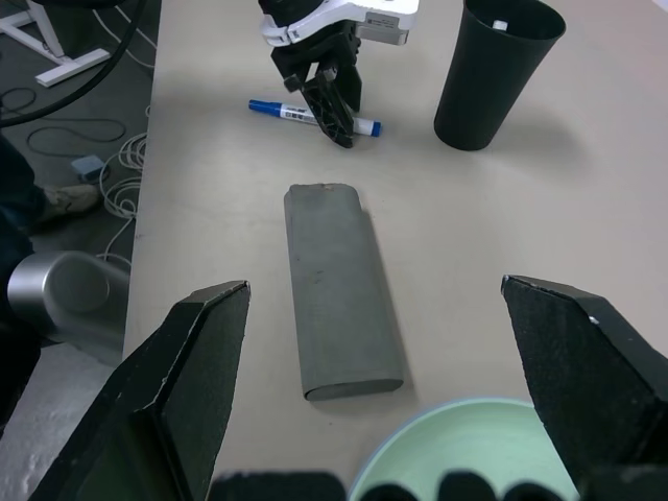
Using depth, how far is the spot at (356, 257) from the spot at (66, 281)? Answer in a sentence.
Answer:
The spot at (66, 281) lies at a distance from the spot at (356, 257) of about 278 millimetres.
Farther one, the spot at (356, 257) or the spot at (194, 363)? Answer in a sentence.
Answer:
In this photo, of the spot at (356, 257) and the spot at (194, 363), the more distant one is the spot at (356, 257).
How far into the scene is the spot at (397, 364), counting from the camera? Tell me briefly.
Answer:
The depth of the spot at (397, 364) is 229 millimetres.
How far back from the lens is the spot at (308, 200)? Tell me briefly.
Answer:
The spot at (308, 200) sits 286 millimetres from the camera.
